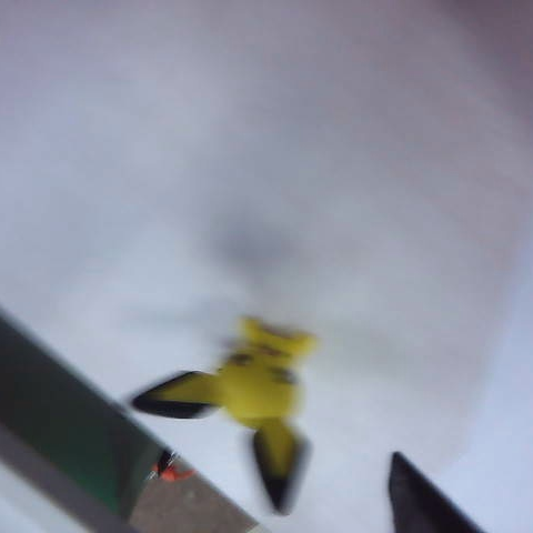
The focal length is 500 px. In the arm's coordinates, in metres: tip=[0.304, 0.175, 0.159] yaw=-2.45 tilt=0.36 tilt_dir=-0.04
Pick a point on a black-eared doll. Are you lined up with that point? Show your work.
Black-eared doll: pixel (260, 388)
Spot straight below the gripper: (297, 267)
Error right in the picture ≈ -0.004 m
Error up in the picture ≈ -0.032 m
Picture right, in the arm's axes = (cos(yaw), sin(yaw)) = (cos(-2.45), sin(-2.45)) = (-0.770, -0.638)
Picture up, in the arm's axes = (-sin(yaw), cos(yaw)) = (0.638, -0.770)
Move = error right × picture right + error up × picture up = -0.004 × (-0.770, -0.638) + (-0.032) × (0.638, -0.770) = (-0.017, 0.027) m
Target = tip + move = (0.304, 0.175) + (-0.017, 0.027) = (0.287, 0.202) m
Length of the move = √((-0.017)² + 0.027²) = 0.032 m
Lined up (within 0.02 m)? 0.032 ≥ 0.02, so no
